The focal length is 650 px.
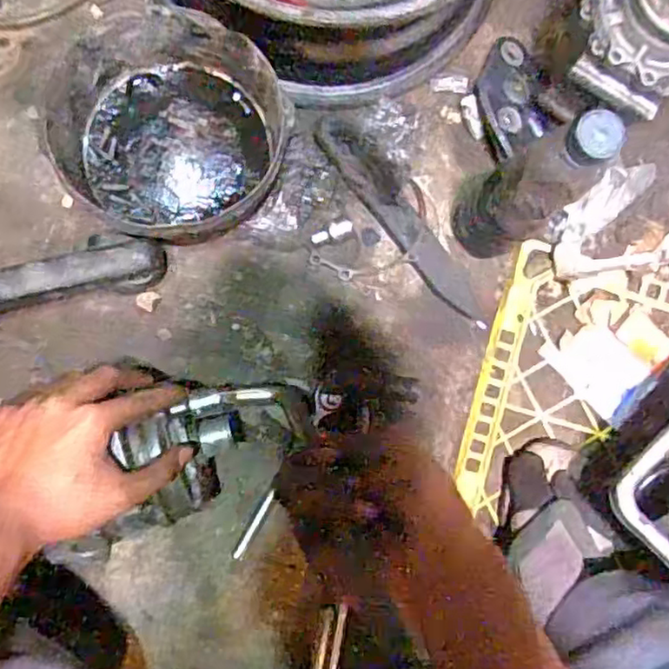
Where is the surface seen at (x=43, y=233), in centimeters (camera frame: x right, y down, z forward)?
(-26.7, -9.3, 59.6)

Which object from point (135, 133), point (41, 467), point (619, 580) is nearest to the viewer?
point (41, 467)

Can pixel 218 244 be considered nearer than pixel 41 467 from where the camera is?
No

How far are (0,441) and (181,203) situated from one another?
26.7cm

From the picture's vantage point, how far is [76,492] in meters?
0.406

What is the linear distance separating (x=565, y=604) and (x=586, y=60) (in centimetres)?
43.7

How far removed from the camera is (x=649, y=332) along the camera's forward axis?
0.629 metres

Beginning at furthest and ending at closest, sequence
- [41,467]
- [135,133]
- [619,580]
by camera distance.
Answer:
1. [135,133]
2. [619,580]
3. [41,467]

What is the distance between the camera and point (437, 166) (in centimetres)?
62.1

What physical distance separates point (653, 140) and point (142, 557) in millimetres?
619

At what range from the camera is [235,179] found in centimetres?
60.2

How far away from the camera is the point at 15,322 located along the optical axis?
1.902 ft

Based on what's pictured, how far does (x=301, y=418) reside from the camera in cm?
60.0

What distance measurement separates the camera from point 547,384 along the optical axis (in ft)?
2.028

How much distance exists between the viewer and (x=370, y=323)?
1.985 ft

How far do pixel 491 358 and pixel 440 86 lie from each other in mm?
268

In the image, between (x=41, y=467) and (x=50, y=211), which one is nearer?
(x=41, y=467)

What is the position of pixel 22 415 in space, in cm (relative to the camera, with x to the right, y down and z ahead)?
(-20.6, 5.4, 42.9)

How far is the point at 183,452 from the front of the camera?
461mm

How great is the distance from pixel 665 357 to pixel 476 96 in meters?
0.309

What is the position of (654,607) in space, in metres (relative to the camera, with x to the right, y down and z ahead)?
(0.231, 0.197, 0.470)

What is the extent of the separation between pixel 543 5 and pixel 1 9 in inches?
20.02
